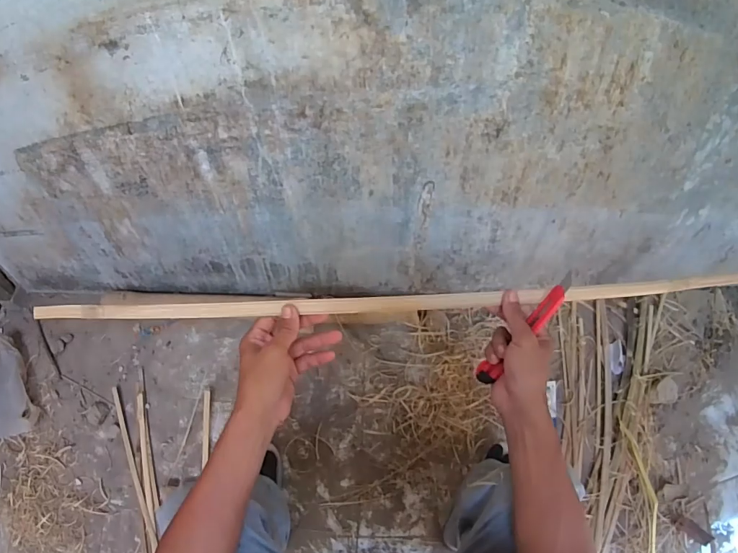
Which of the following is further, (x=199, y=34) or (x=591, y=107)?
(x=591, y=107)

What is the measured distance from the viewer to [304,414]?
3.151ft

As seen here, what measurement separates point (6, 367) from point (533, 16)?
1429mm

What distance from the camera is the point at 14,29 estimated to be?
18.44 inches

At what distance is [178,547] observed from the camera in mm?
350

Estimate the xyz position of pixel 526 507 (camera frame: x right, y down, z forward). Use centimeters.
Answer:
(17.2, 23.6, 39.9)

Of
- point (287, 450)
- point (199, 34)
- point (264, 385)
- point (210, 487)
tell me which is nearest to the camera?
point (210, 487)

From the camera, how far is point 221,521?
374 mm

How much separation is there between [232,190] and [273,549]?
647 mm

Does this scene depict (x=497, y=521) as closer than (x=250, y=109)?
Yes

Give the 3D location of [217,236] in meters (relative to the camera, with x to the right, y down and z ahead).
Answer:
(-0.334, -0.090, 0.945)

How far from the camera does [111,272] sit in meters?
1.037

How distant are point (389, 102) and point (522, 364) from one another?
0.460 meters

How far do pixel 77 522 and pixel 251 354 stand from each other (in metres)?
0.805

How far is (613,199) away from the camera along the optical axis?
33.46 inches

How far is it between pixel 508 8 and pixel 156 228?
0.821m

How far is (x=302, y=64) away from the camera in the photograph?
0.618 meters

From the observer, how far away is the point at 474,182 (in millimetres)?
831

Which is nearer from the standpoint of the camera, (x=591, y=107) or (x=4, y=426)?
(x=591, y=107)

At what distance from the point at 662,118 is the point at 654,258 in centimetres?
47.3

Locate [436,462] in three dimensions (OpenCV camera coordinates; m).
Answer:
(0.156, 0.398, 0.902)

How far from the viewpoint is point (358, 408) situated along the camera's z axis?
3.175 feet

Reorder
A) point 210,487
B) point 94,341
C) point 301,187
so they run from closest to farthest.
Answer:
point 210,487 → point 301,187 → point 94,341
